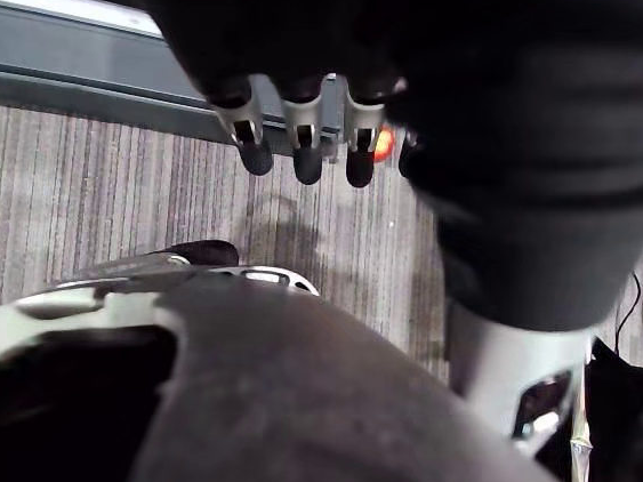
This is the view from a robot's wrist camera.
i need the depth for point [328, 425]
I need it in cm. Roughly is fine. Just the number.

7

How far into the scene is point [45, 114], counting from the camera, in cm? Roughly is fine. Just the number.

54

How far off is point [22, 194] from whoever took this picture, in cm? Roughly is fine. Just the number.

52

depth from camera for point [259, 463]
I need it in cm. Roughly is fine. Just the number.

7

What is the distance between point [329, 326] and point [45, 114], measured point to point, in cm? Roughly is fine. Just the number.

62

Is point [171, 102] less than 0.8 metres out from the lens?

yes

